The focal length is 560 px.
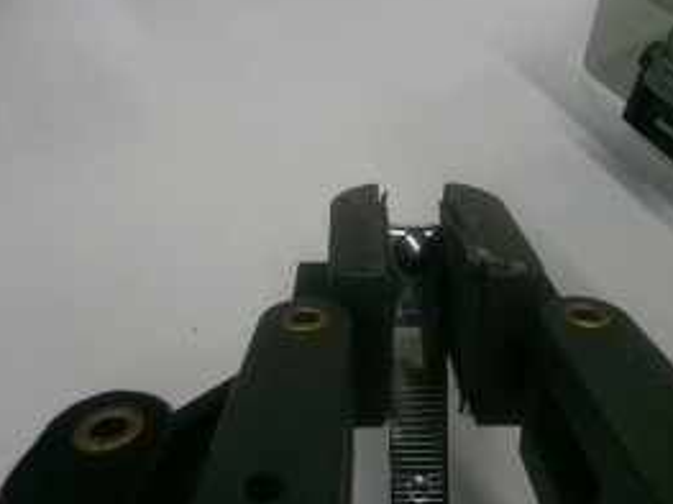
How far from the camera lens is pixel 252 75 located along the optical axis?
0.576 ft

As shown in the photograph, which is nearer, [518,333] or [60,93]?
[518,333]

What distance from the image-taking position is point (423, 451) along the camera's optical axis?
8.5 cm

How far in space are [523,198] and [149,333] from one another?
0.096 meters

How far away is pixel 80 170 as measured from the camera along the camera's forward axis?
0.166m

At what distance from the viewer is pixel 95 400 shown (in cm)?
6.5

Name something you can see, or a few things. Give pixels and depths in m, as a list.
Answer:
- shiny chrome metal clipper (413, 362): 0.088 m

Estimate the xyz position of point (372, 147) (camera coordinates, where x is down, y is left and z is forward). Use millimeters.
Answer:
(-29, -10, 153)

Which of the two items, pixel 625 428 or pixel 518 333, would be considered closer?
pixel 625 428

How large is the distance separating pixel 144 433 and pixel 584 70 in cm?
15.1

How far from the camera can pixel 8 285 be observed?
149mm

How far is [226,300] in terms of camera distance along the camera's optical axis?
135mm

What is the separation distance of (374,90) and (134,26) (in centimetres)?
9.4

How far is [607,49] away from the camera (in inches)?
5.46

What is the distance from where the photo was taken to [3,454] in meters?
0.125

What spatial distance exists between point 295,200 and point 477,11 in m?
0.090

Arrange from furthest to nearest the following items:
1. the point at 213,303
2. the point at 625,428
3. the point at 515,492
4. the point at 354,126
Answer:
1. the point at 354,126
2. the point at 213,303
3. the point at 515,492
4. the point at 625,428

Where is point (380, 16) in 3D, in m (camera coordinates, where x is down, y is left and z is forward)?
(-0.077, -0.014, 0.181)
